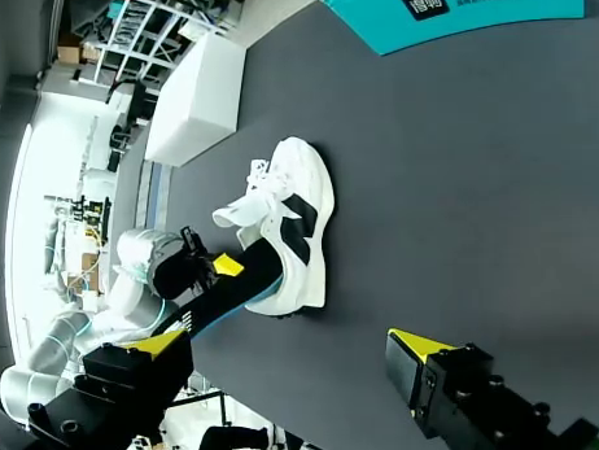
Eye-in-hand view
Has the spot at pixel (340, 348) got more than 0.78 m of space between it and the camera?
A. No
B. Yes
A.
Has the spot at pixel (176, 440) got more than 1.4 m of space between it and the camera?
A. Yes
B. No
A.
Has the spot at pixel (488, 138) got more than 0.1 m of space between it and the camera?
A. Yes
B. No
A.
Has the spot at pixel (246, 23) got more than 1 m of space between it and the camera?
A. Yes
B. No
A.
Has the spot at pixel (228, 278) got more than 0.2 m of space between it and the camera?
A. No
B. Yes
B.
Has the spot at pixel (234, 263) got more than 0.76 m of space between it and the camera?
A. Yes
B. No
B.
